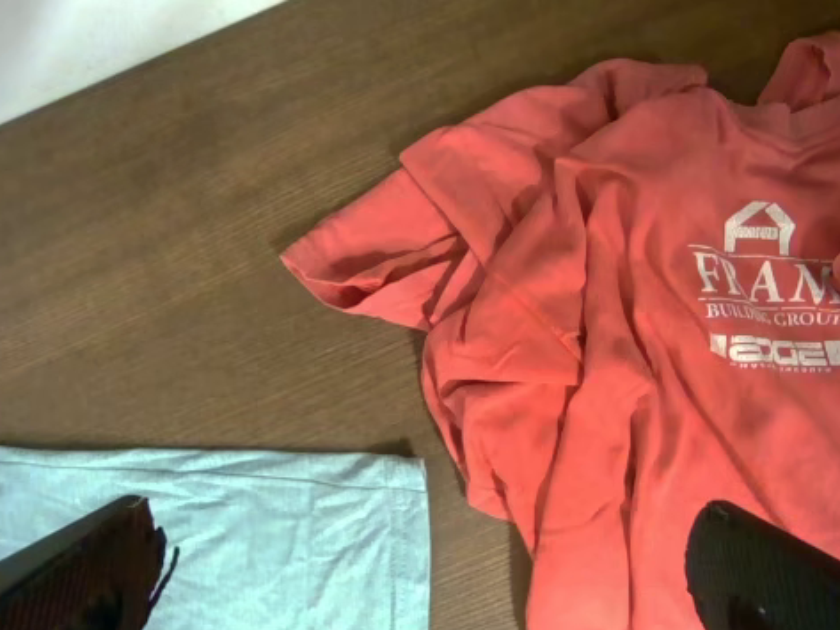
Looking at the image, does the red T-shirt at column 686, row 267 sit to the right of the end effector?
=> Yes
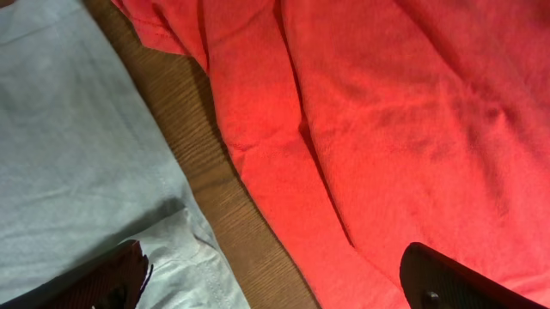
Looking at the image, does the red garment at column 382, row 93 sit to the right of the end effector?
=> Yes
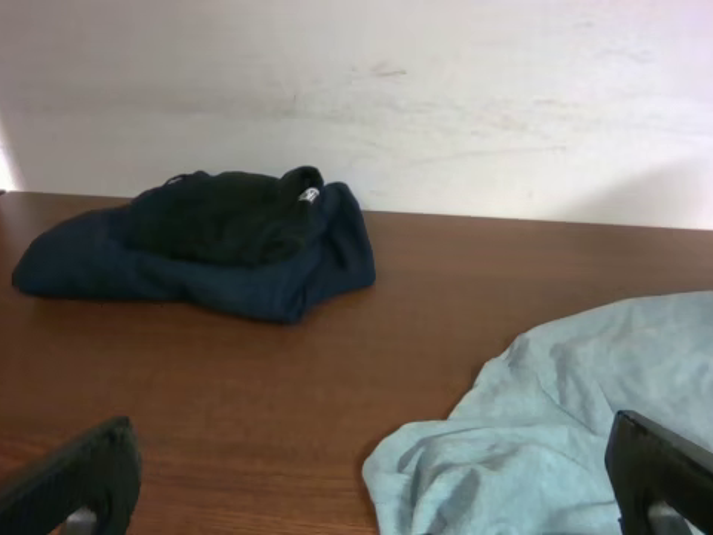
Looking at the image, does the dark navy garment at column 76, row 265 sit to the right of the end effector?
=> No
